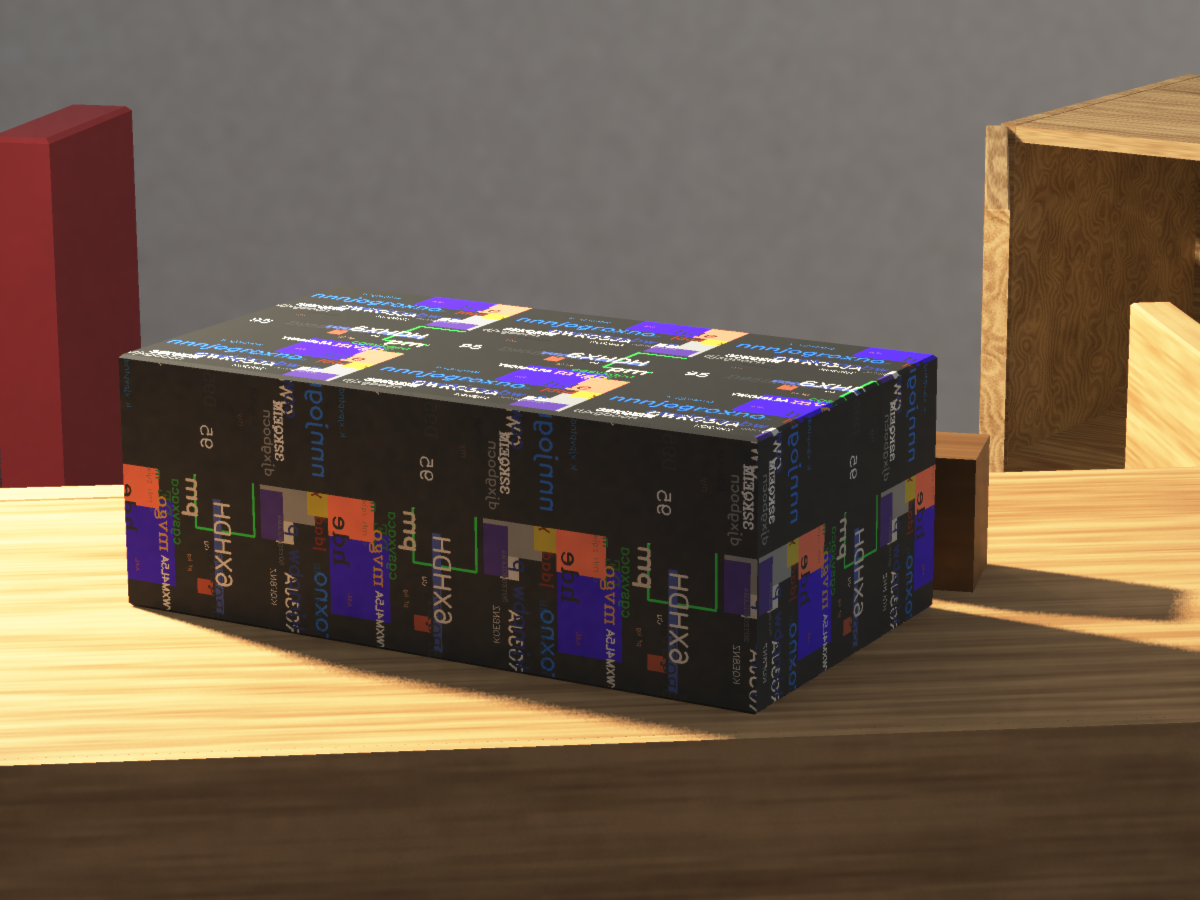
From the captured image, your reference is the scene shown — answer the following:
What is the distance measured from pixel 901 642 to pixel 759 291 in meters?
4.266

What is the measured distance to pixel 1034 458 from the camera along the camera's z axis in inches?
89.28

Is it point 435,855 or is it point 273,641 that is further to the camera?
point 273,641

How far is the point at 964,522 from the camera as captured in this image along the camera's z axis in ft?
2.722

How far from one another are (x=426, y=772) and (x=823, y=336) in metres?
4.295

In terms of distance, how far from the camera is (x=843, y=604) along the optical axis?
0.777m

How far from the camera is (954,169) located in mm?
4812

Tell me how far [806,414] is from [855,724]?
0.068m

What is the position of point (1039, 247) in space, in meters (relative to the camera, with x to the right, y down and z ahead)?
(0.291, -0.134, 2.274)

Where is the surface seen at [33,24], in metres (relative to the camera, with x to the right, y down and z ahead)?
(-0.958, -0.719, 5.811)

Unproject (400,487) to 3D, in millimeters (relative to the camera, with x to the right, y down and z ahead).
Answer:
(-45, 8, 778)

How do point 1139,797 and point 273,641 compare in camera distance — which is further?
point 273,641

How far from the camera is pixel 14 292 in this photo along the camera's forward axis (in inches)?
108.46

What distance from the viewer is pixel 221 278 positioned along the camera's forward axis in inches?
223.48

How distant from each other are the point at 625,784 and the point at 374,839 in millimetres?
54

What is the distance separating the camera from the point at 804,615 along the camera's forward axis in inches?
29.91

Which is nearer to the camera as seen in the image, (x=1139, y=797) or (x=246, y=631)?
(x=1139, y=797)

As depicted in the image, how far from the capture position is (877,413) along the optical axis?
781 mm

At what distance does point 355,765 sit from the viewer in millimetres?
724

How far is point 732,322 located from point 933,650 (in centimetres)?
430.8

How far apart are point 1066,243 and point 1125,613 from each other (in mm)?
1510
